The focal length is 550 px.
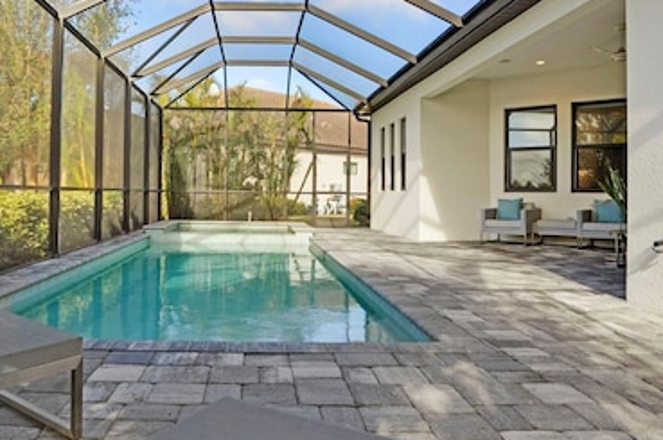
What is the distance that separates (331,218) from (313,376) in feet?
40.1

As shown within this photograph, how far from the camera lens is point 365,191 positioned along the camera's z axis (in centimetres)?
1515

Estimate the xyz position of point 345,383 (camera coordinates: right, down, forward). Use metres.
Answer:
(0.06, 0.82, 2.87)

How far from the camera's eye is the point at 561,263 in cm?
797

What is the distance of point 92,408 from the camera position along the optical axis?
238 centimetres

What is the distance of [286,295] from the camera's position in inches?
261

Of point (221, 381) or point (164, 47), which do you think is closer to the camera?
point (221, 381)

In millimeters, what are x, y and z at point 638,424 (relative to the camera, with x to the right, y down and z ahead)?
(1252, 841, 2553)

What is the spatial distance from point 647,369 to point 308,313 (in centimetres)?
307

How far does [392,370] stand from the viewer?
310 cm

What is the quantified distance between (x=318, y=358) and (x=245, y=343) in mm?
537

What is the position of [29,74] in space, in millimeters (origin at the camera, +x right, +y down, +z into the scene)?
(-3719, -1790, 6274)

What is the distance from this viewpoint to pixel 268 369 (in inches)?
120

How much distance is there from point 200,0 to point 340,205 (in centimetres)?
775

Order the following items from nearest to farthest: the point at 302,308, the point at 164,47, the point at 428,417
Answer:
the point at 428,417 → the point at 302,308 → the point at 164,47

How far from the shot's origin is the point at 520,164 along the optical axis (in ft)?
35.1

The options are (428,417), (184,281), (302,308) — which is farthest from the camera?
(184,281)

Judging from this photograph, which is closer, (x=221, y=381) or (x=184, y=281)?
(x=221, y=381)

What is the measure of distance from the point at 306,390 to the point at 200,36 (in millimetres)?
9168

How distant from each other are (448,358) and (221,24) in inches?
326

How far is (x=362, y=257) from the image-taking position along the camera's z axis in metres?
8.01

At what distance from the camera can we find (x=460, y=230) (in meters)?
10.9
